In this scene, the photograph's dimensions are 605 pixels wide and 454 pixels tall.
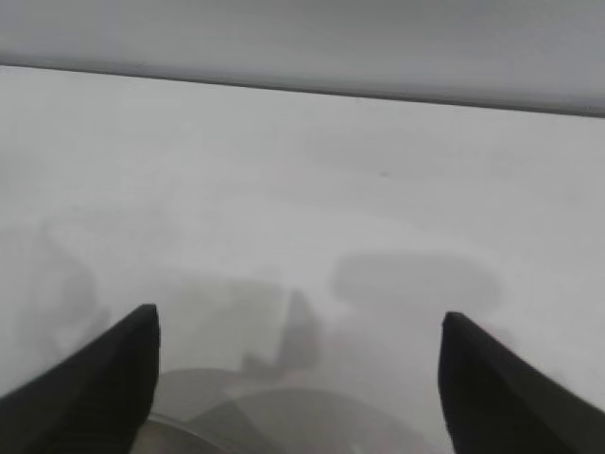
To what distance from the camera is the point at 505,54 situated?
1.080 ft

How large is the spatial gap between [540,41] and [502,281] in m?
0.156

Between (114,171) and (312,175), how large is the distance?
166mm

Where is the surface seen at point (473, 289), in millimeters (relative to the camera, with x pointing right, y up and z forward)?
(107, -47, 310)

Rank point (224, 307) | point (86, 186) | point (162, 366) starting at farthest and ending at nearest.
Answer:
point (86, 186) > point (224, 307) > point (162, 366)

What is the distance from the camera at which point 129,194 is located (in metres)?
0.390

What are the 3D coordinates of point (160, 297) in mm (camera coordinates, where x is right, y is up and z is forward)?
(-107, -59, 357)

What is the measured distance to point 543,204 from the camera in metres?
0.316

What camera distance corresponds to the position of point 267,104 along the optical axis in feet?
1.274

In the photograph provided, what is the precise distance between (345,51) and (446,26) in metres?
0.076

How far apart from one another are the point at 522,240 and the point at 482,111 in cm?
10.0

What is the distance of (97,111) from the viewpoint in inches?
16.73

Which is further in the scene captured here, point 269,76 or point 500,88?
point 269,76

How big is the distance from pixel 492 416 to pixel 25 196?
1.410ft

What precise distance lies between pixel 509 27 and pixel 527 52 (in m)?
0.024

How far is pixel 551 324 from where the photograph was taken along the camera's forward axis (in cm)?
29.5

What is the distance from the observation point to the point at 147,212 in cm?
38.1

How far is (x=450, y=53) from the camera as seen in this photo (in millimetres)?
341

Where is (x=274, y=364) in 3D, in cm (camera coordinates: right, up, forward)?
(-2.1, -9.9, 32.4)

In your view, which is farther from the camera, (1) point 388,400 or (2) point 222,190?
(2) point 222,190

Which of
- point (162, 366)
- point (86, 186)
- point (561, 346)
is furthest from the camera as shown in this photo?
point (86, 186)

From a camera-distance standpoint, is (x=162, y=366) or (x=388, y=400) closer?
(x=162, y=366)

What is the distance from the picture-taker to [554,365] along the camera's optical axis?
0.288m
